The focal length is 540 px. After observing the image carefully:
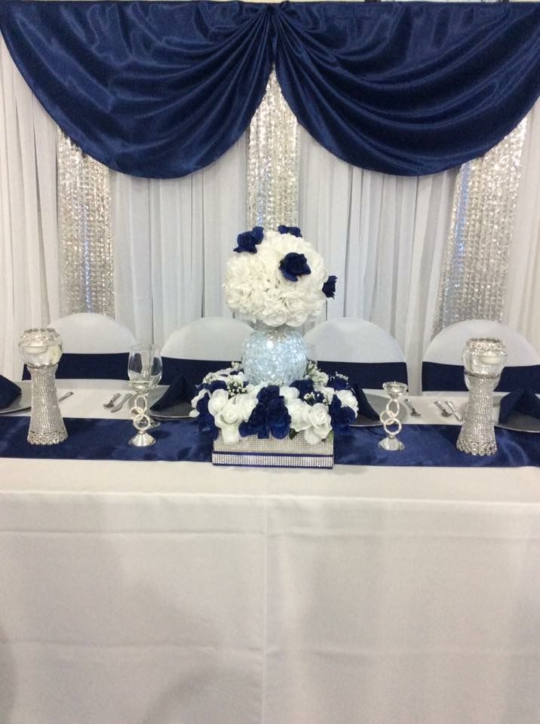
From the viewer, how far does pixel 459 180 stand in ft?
8.60

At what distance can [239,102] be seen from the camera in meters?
2.46

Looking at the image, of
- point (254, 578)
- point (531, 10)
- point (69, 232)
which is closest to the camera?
point (254, 578)

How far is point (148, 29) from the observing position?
238 centimetres

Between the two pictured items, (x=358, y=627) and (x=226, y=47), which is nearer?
(x=358, y=627)

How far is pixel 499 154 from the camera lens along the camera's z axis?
2592 millimetres

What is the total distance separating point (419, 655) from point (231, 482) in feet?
1.70

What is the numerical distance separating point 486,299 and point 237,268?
196cm

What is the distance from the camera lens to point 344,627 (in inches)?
43.1

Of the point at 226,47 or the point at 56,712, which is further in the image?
the point at 226,47

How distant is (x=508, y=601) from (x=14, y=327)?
103 inches

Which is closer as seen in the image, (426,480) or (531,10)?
(426,480)

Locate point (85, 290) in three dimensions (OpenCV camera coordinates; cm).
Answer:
(-96, -37, 281)

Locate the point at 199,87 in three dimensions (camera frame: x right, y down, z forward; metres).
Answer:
(-0.32, -1.23, 2.42)

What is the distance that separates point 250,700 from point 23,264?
2.39m

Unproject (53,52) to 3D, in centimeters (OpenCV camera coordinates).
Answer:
(-97, -139, 243)

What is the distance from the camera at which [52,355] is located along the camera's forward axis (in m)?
1.24

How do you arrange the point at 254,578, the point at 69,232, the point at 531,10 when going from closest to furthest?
the point at 254,578
the point at 531,10
the point at 69,232

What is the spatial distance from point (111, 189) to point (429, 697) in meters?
2.47

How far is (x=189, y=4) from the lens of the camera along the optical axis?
2.36 m

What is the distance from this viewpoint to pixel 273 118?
256 centimetres

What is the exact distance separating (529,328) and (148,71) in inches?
87.8

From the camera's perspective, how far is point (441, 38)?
2.38 meters
